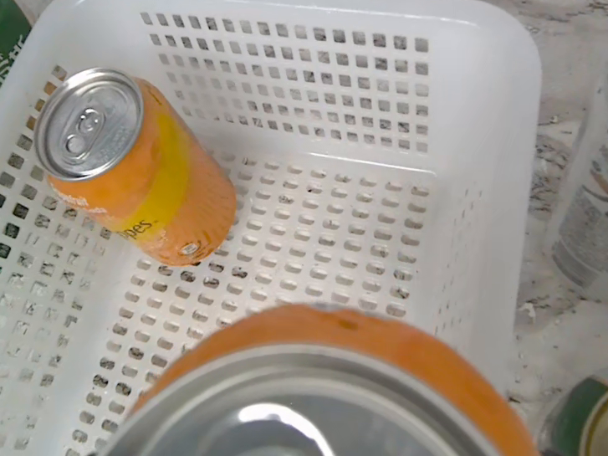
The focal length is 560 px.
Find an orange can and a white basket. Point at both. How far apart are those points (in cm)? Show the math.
Orange can: pixel (123, 159), depth ≈ 24.0 cm
White basket: pixel (357, 99), depth ≈ 30.8 cm
Difference across the image ≈ 11.1 cm
Depth difference = 30.8 - 24.0 = 6.8 cm
Straight-line distance = √(difference across the image² + depth difference²) = √(11.1² + 6.8²) = 13.0 cm
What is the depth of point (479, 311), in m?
0.198
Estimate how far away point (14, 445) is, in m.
0.296
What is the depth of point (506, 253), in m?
0.204
